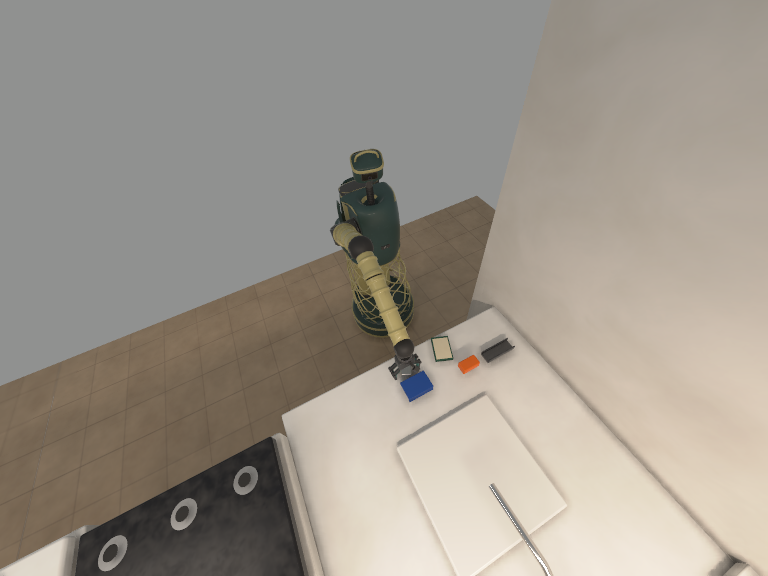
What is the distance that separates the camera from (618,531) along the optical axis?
1031mm

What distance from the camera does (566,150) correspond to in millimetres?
919

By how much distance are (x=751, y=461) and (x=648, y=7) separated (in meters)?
1.173

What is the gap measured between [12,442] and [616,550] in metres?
3.928

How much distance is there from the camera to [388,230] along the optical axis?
1.793 meters

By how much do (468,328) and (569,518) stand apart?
2.717 feet

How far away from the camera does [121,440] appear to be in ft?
7.357

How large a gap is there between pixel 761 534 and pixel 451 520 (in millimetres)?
889

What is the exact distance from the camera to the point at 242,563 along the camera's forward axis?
0.950 m

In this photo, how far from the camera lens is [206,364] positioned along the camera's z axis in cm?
258.5

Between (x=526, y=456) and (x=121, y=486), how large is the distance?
2653mm

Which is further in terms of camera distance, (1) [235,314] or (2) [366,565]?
(1) [235,314]

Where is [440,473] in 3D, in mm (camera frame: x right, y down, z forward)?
(222, 730, 1156)

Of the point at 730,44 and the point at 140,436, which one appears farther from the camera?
the point at 140,436

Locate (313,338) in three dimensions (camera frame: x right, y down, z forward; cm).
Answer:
(-63.9, 45.7, 266.3)

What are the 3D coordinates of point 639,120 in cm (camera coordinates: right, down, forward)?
(62.8, -41.2, 72.3)

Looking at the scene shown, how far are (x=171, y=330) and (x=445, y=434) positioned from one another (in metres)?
2.820

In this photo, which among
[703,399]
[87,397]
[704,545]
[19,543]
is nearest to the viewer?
[703,399]

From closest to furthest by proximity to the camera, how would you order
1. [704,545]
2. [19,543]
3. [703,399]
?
1. [703,399]
2. [704,545]
3. [19,543]

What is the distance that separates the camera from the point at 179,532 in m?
1.013

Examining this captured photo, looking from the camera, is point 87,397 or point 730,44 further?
point 87,397

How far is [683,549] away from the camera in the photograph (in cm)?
99.1

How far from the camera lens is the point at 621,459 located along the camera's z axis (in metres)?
1.159
